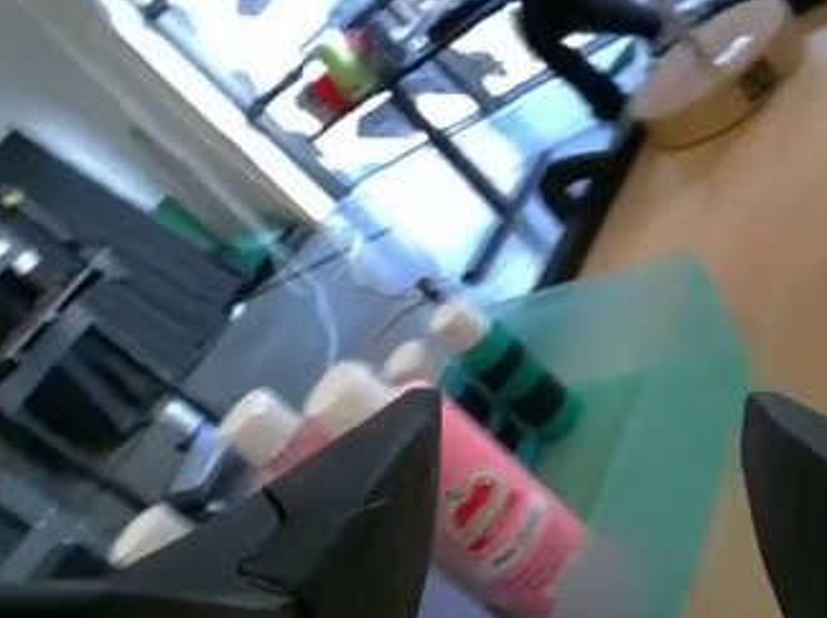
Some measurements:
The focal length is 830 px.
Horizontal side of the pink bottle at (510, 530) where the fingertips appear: right
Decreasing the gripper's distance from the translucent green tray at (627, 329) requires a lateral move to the right.
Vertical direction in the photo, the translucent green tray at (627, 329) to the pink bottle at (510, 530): down.
